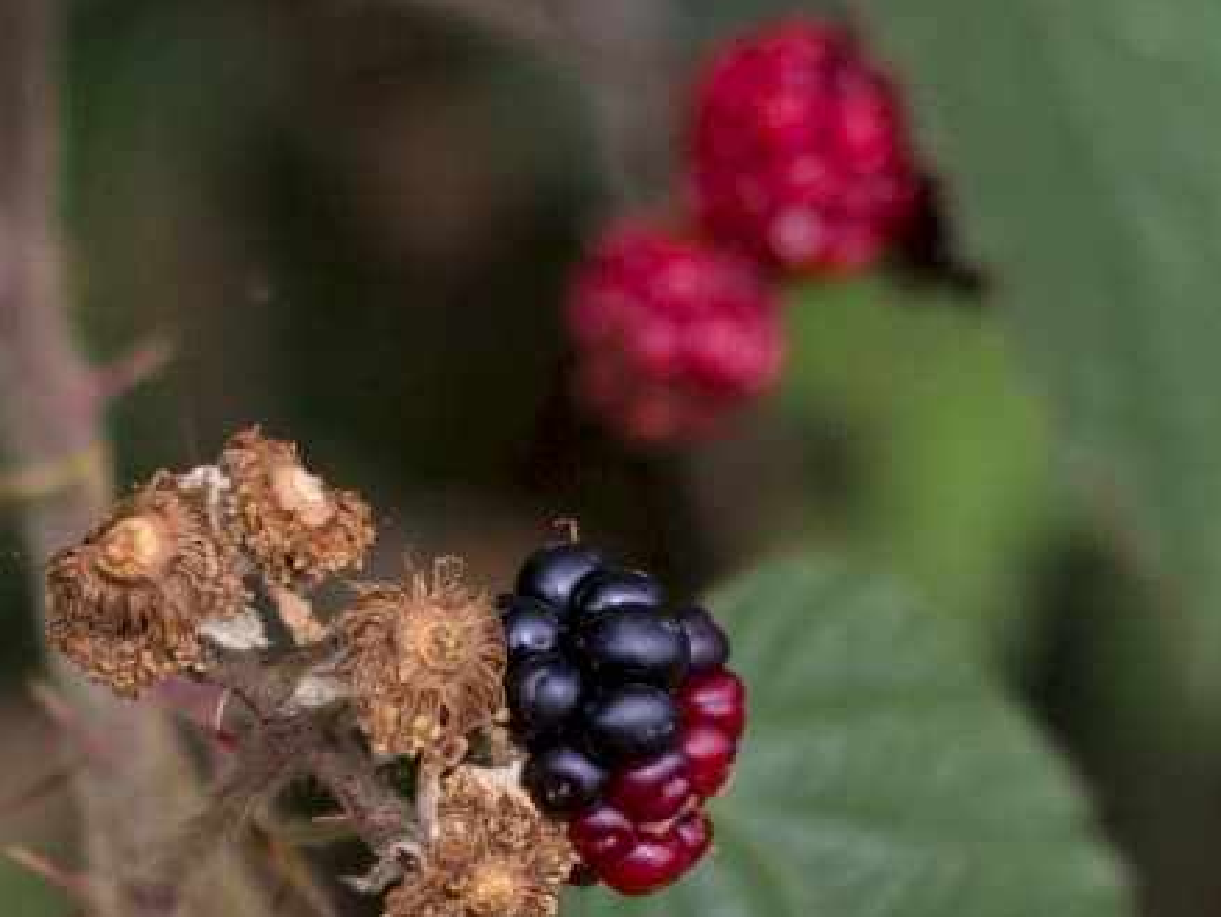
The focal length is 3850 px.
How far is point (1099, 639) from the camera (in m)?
0.361
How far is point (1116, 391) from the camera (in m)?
0.244
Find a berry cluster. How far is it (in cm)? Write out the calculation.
Location: (742, 227)
Opposite edges: (609, 422), (865, 59)
Size in pixels = √((865 - 609)² + (422 - 59)²) = 444 px
True size ≈ 3.1 cm
Distance = focal length × true size / size in pixels = 3850 × 3.1 / 444 = 26.9 cm
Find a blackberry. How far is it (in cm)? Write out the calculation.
Location: (620, 714)
Opposite edges: (572, 542), (664, 884)
Size in pixels = √((664 - 572)² + (884 - 542)²) = 354 px
True size ≈ 1.5 cm
Distance = focal length × true size / size in pixels = 3850 × 1.5 / 354 = 16.3 cm
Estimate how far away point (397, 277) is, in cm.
31.3
